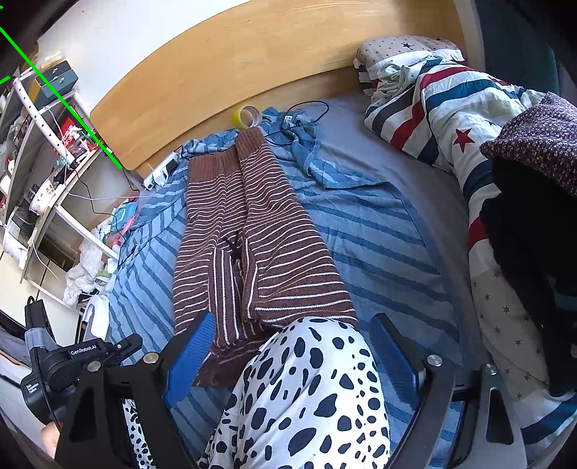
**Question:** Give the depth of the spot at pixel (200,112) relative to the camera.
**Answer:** Close to 61.2 centimetres.

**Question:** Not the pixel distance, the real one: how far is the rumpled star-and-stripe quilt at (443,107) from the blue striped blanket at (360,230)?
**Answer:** The distance is about 28.9 centimetres.

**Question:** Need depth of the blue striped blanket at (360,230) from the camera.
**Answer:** Roughly 33.6 centimetres.

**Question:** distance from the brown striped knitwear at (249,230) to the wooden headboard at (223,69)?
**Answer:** Around 58.5 centimetres, point to point.

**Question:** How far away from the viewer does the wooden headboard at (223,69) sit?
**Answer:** I'd say 50.5 centimetres.

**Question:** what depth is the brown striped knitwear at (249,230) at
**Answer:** Its depth is about 36.0 centimetres.

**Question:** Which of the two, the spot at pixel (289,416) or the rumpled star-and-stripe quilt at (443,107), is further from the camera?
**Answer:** Looks like the rumpled star-and-stripe quilt at (443,107).

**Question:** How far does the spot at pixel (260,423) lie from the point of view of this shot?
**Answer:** About 13.1 centimetres.

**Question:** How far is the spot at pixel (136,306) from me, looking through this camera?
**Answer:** The depth is 42.3 centimetres.

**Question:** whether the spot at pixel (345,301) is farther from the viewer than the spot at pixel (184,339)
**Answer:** yes

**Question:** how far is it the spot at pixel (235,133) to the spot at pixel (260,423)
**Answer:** Straight line: 71.9 centimetres.

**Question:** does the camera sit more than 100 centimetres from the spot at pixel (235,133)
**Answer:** no

